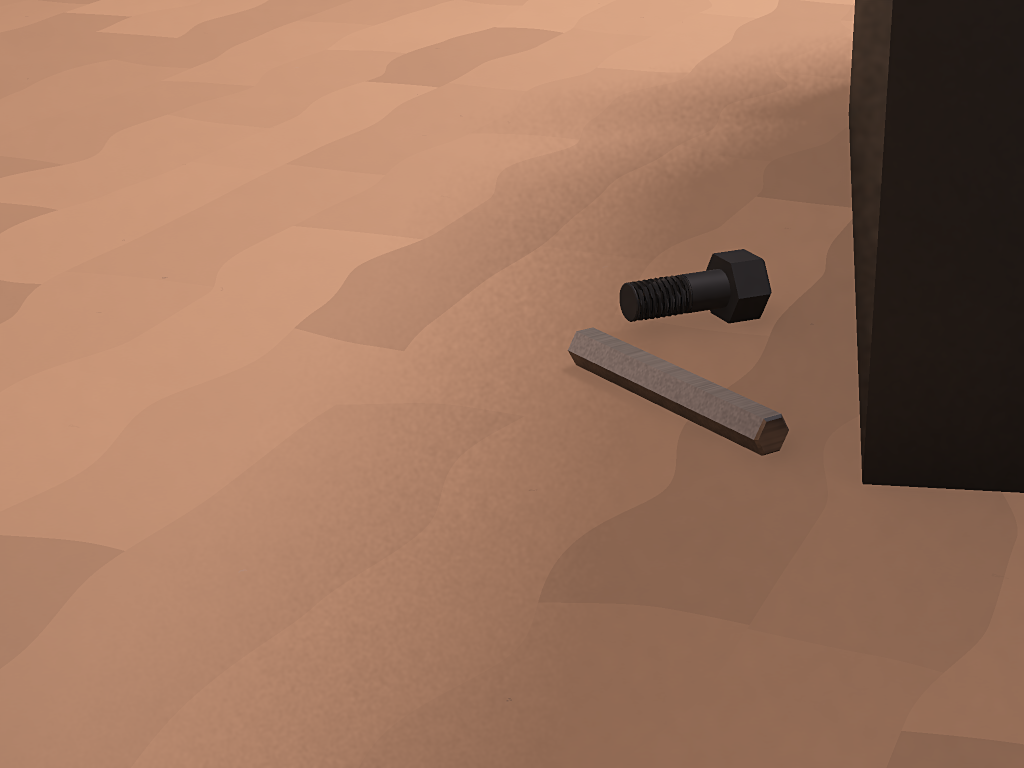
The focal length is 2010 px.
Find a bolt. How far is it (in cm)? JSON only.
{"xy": [712, 290], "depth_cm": 39.2}
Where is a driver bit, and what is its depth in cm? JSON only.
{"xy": [680, 391], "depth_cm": 34.7}
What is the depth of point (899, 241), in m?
0.31
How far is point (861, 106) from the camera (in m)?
0.43
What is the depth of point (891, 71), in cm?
29.8
